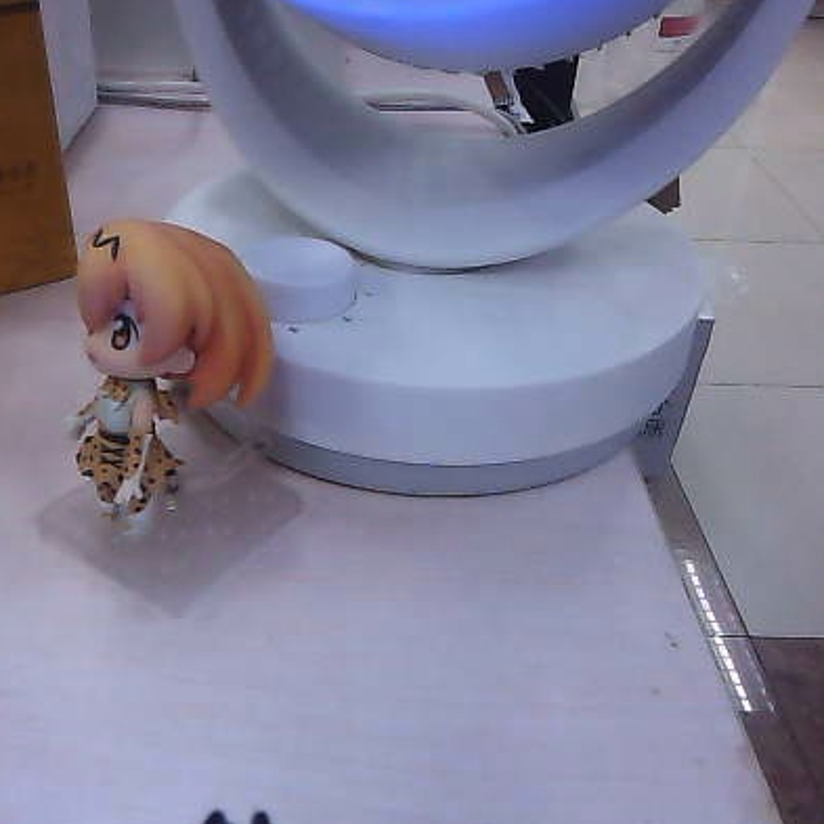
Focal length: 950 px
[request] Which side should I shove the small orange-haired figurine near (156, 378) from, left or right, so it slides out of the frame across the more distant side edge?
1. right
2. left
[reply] 2
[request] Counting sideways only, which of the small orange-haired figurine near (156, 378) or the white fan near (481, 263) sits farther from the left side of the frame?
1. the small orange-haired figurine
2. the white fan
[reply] 2
